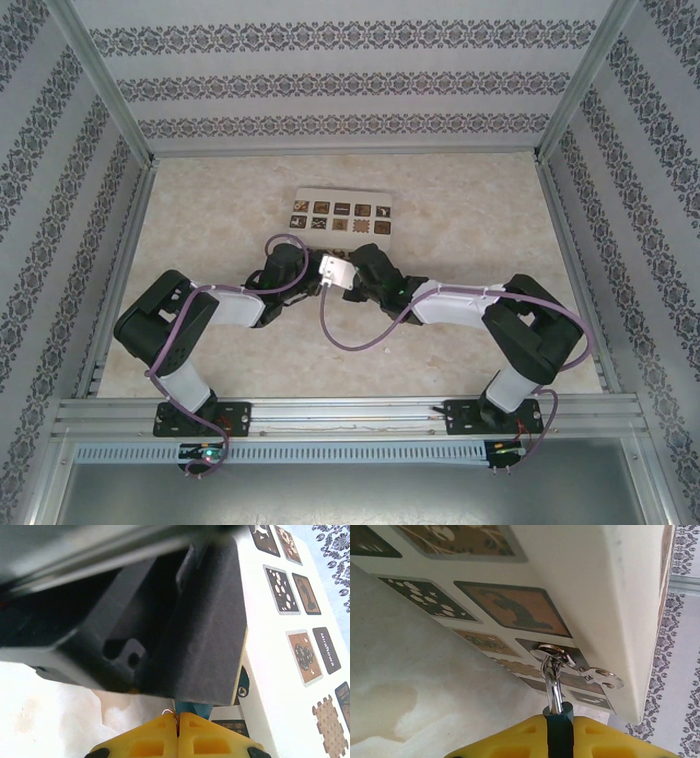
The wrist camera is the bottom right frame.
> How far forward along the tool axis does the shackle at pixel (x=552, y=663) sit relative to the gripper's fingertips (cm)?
The shackle at pixel (x=552, y=663): 1.3 centimetres.
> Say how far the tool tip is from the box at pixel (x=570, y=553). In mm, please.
Around 67 millimetres, I'd say.
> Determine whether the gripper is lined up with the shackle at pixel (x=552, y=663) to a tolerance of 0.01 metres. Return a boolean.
false
